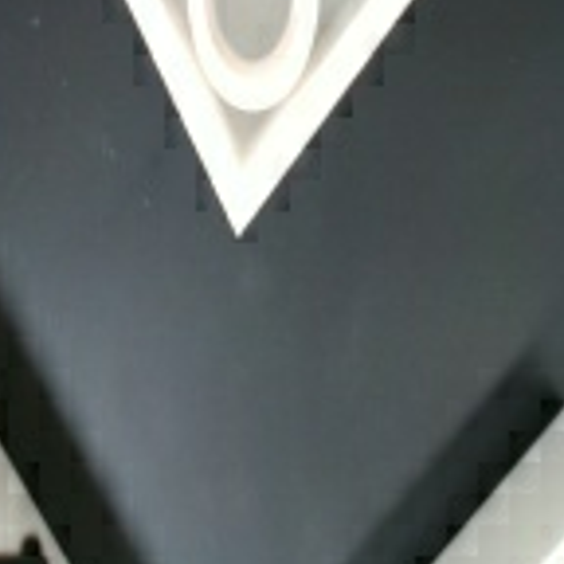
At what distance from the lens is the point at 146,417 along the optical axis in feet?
0.65

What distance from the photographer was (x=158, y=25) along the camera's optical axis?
147 millimetres

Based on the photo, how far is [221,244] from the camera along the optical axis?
7.50 inches

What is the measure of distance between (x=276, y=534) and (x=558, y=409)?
9.7 cm

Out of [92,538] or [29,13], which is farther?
[92,538]

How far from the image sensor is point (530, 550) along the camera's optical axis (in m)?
0.19

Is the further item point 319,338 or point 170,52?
point 319,338

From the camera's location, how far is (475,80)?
0.19 m

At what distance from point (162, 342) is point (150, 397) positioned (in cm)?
1.1

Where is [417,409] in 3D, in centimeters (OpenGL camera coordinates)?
(4.4, -2.4, -20.5)

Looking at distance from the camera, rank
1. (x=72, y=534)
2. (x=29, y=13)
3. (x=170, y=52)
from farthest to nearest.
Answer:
1. (x=72, y=534)
2. (x=29, y=13)
3. (x=170, y=52)

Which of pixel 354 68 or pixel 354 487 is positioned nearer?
pixel 354 68

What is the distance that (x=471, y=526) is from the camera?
8.27 inches

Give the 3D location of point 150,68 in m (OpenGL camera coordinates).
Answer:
(-0.038, 0.035, -0.180)

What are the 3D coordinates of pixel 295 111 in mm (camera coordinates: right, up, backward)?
(3, 24, -152)

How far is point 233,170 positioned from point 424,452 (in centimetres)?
9.4

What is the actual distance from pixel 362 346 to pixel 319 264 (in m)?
0.02

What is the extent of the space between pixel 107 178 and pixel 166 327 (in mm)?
32

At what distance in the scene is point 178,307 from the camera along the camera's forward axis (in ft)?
0.63

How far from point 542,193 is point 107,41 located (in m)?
0.14

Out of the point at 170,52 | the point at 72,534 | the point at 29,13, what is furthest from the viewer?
the point at 72,534

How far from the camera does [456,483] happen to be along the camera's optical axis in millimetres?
211

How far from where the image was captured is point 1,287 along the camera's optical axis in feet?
0.62
